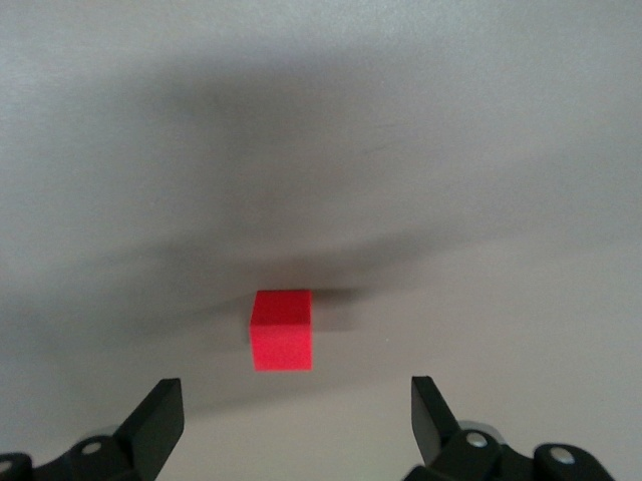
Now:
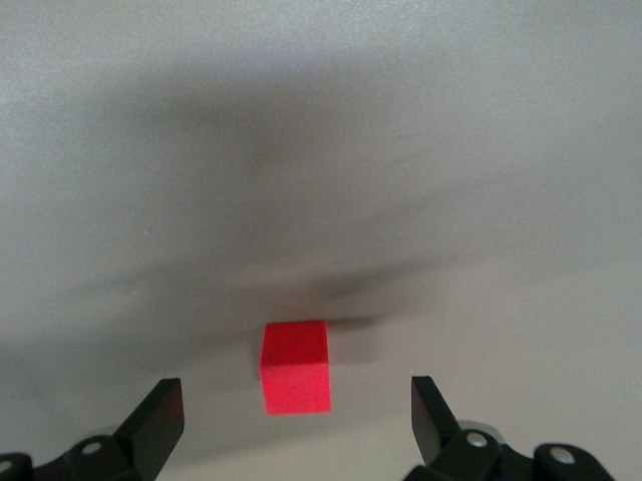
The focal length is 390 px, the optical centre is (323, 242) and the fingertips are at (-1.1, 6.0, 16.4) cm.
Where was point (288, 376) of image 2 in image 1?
[275, 336]
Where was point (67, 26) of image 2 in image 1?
[91, 17]
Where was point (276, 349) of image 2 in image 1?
[265, 314]
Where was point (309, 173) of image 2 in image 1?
[300, 156]
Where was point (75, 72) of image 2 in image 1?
[96, 57]
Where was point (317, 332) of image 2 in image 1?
[304, 300]
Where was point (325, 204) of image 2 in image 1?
[314, 184]
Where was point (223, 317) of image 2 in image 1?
[217, 283]
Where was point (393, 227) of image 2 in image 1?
[379, 208]
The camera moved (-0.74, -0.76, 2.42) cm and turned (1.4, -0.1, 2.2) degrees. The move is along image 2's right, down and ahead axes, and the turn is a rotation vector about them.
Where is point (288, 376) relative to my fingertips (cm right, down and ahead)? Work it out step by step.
Match in image 1: (275, 336)
Lens distortion: small
Corrected for the turn = (275, 336) rotated by (-1.4, 0.1, -2.2) degrees = (279, 348)
Disparity in y = 348 - 376 = -28 px
Pixels from centre = 348 - 242 = 106 px
Depth = (focal length × move down - pixels from centre × move ahead) / disparity = (390 × (-0.76) - 106 × 2.42) / (-28) = (-296.4 - 256.52) / (-28) = -552.92 / (-28) = 19.7 cm
Right of the camera = (x - centre x) × depth / focal length = (288 - 323) × 19.7 / 390 = -1.8 cm
Down from the camera = (y - centre y) × depth / focal length = (376 - 242) × 19.7 / 390 = 6.8 cm
From the fingertips = (right, down, depth) - fingertips = (-1.8, 6.8, 19.7) - (-1.1, 6.0, 16.4) = (-0.7, 0.8, 3.3) cm
Between the fingers? no
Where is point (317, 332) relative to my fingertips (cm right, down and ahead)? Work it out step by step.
Match in image 1: (304, 300)
Lens distortion: small
Corrected for the turn = (304, 300) rotated by (-1.4, 0.1, -2.2) degrees = (307, 310)
Disparity in y = 310 - 332 = -22 px
Pixels from centre = 310 - 242 = 68 px
Depth = (focal length × move down - pixels from centre × move ahead) / disparity = (390 × (-0.76) - 68 × 2.42) / (-22) = (-296.4 - 164.56) / (-22) = -460.96 / (-22) = 21.0 cm
Right of the camera = (x - centre x) × depth / focal length = (317 - 323) × 21.0 / 390 = -0.3 cm
Down from the camera = (y - centre y) × depth / focal length = (332 - 242) × 21.0 / 390 = 4.8 cm
From the fingertips = (right, down, depth) - fingertips = (-0.3, 4.8, 21.0) - (-1.1, 6.0, 16.4) = (0.8, -1.2, 4.6) cm
Between the fingers? no
